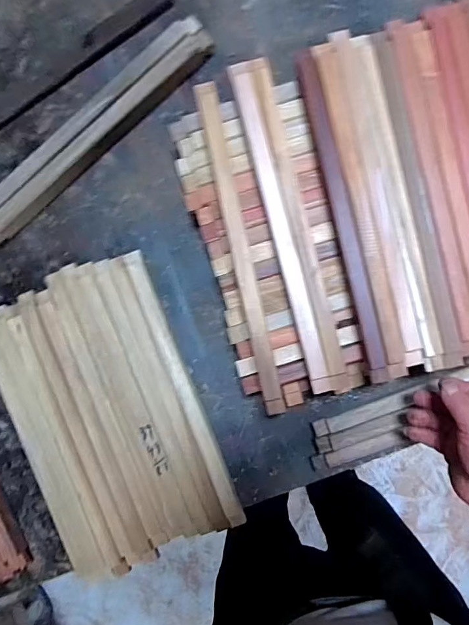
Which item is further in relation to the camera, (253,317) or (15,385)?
(15,385)

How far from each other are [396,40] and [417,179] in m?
0.144

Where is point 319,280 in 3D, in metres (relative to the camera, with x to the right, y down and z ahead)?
(0.093, -0.032, 0.461)

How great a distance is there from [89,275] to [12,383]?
158 mm

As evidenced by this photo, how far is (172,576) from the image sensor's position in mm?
1230

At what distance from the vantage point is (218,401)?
548mm

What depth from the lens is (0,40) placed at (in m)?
0.626

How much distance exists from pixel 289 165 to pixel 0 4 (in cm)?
45.0

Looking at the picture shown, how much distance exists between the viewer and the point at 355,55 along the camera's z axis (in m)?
0.475

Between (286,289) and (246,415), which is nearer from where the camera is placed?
(286,289)

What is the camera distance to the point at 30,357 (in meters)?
0.544

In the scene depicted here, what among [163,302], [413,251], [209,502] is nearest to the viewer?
[413,251]

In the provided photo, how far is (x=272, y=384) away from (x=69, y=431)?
26.2 cm

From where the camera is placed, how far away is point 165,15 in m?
0.588

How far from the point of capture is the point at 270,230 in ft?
1.558

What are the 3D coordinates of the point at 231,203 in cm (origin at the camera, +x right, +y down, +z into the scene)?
(-0.1, -11.3, 47.7)

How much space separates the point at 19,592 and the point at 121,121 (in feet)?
4.136

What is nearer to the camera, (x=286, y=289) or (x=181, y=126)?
(x=286, y=289)

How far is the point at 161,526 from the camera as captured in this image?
51.5cm

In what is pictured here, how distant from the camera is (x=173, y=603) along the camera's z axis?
4.030ft

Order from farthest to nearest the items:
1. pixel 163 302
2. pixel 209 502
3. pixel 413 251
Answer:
pixel 163 302 > pixel 209 502 > pixel 413 251

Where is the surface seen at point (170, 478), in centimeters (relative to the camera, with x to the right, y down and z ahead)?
(-7.7, 20.5, 51.7)

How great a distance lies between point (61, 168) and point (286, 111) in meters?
0.285
